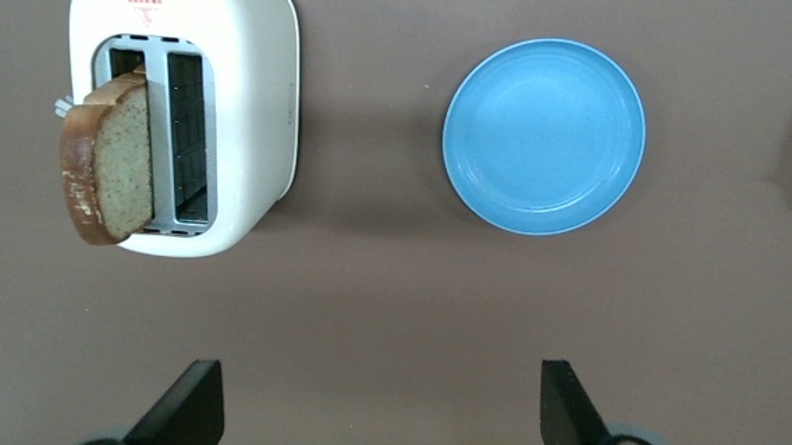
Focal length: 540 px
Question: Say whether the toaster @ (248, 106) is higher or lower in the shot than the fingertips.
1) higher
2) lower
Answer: 1)

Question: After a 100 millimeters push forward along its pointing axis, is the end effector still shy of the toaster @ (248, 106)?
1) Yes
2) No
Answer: 1)

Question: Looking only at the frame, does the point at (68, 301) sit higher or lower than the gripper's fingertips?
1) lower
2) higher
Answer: 2)

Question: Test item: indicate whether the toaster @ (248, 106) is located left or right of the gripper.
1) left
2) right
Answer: 1)

